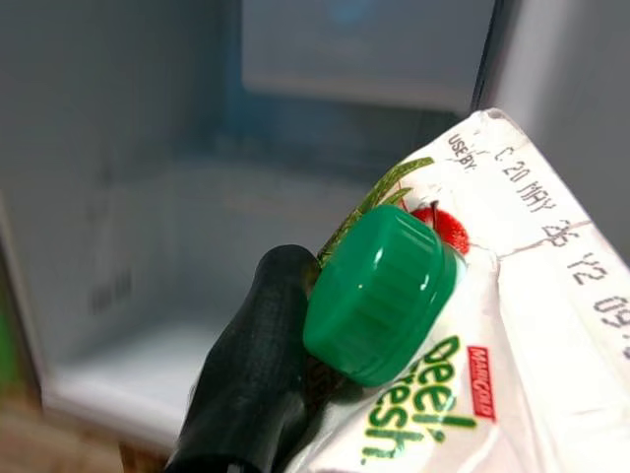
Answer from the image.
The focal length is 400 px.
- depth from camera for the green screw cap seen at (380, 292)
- 6.0 centimetres
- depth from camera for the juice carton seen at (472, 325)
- 6.1 centimetres
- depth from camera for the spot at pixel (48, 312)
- 38.2 centimetres
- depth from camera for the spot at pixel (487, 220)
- 7.6 centimetres
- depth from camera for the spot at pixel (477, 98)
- 27.1 centimetres
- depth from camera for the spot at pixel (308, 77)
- 30.5 centimetres
